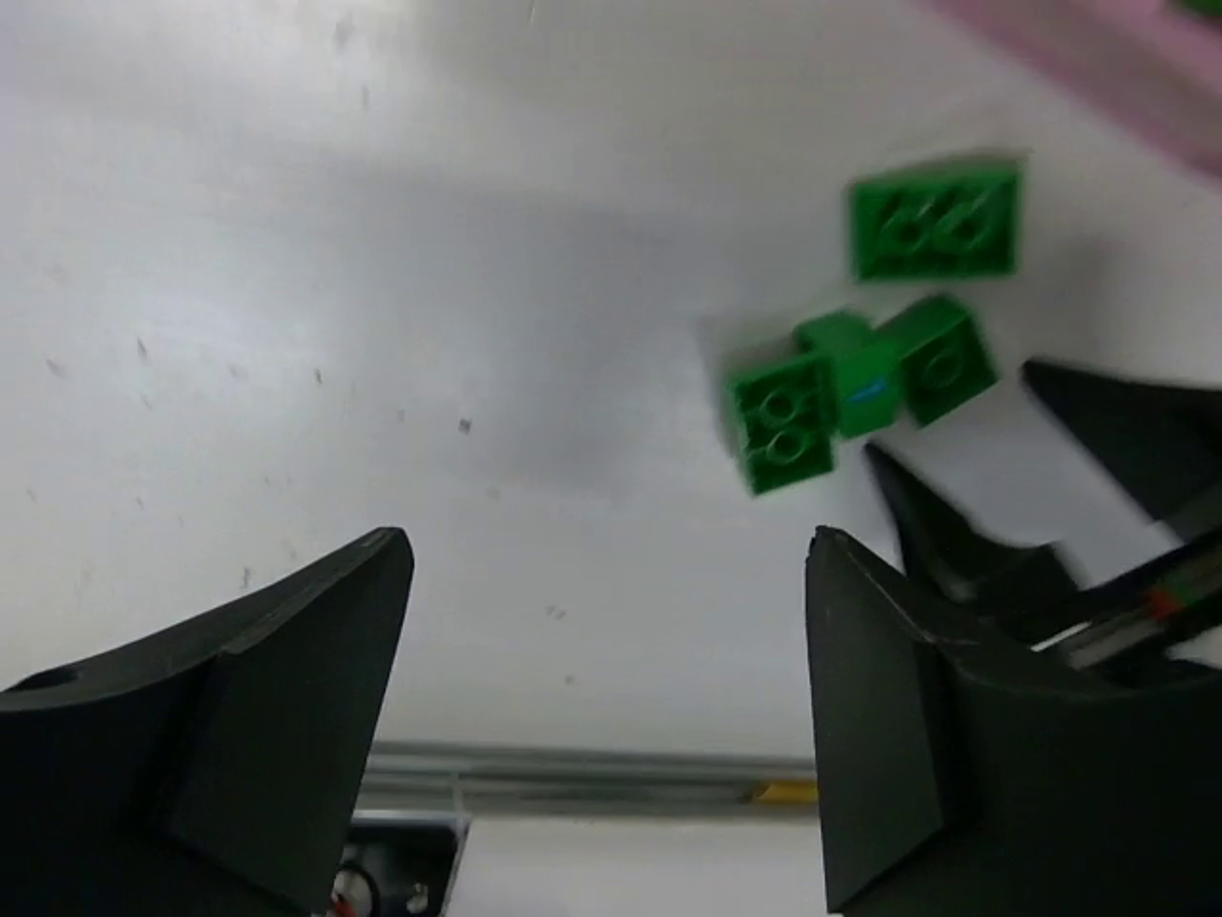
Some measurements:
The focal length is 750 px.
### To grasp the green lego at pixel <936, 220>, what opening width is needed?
0.033 m

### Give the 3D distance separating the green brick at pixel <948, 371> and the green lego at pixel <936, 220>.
0.053 m

